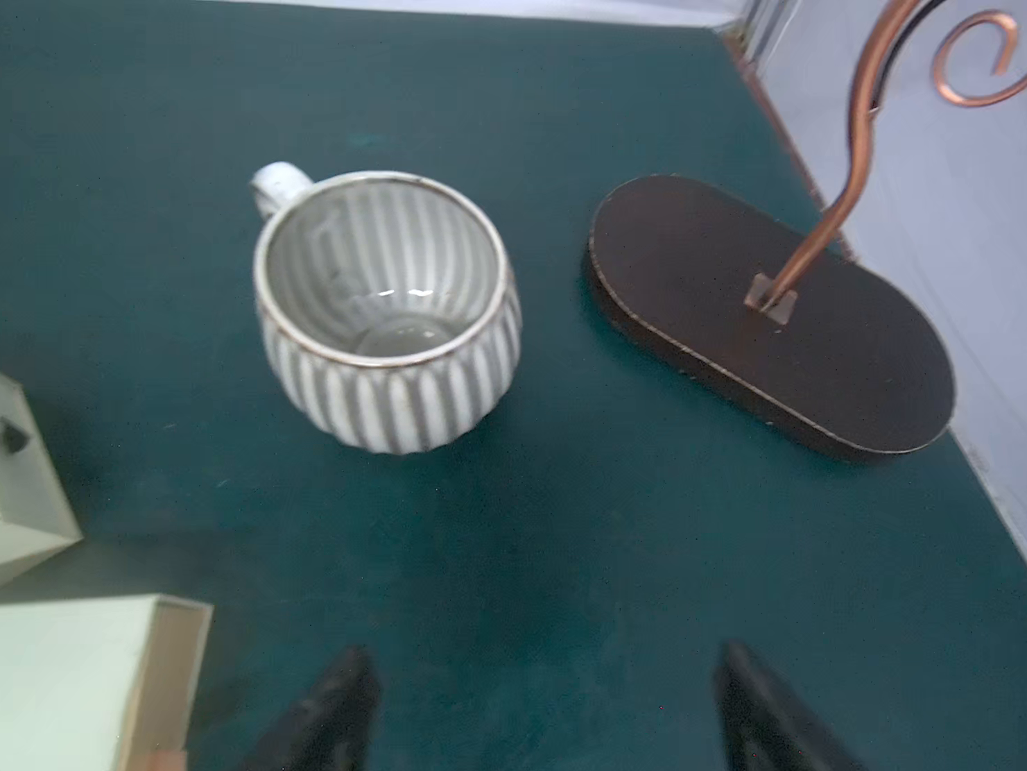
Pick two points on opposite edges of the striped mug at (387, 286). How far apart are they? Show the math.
True span ≈ 10.7 cm
Edge pixels: (385, 453), (389, 172)
Apparent span = sqrt((389 - 385)^2 + (453 - 172)^2) = 281 px
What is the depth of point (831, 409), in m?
0.24
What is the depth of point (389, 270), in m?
0.22
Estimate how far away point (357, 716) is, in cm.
9.4
